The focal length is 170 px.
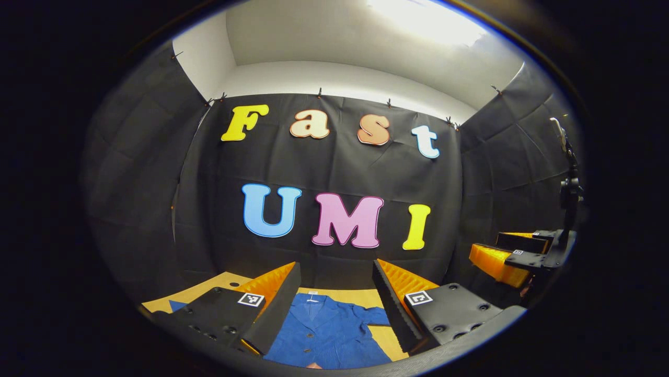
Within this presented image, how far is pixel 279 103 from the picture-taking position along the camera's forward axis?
90.1 centimetres

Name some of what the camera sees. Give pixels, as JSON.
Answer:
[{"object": "worktop", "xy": [208, 287]}, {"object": "shirt", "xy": [329, 332]}]

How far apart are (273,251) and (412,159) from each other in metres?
1.00

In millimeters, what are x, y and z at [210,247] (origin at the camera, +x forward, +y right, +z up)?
(798, -812, -403)

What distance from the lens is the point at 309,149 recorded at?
2.873 feet

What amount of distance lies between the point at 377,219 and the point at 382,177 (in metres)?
0.26

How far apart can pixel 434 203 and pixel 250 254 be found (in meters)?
1.15

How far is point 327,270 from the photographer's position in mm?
832

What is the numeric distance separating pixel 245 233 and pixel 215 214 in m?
0.26

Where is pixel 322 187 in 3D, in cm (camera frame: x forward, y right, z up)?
(86.1, -7.2, 2.7)

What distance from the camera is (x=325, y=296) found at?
72.3 centimetres

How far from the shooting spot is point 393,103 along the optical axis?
3.373ft

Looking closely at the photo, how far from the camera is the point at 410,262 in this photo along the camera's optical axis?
85.7 cm

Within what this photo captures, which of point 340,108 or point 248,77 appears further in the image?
point 248,77

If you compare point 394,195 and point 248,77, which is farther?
point 248,77

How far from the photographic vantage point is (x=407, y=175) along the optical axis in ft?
2.94

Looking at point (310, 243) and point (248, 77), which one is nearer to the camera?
point (310, 243)

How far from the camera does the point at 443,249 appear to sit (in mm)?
864
